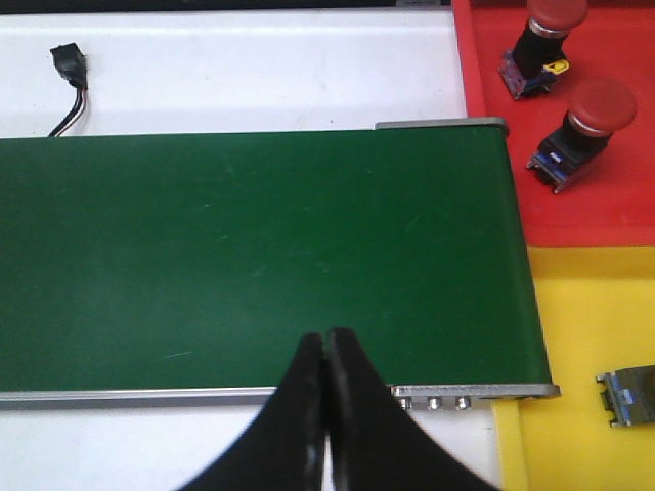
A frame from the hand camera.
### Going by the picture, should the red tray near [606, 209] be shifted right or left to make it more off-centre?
right

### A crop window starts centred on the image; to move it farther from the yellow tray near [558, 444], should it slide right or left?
left

